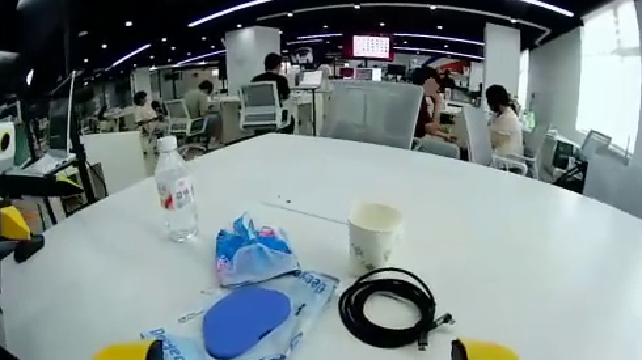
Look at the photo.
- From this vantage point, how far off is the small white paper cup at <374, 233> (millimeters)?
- 328 millimeters
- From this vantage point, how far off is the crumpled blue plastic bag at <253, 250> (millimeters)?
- 337 millimeters
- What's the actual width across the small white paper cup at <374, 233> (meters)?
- 0.059 meters
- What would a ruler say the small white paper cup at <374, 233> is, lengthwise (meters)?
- 0.090 meters
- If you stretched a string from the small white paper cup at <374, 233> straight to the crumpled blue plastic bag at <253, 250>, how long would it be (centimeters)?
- 14.9 centimeters
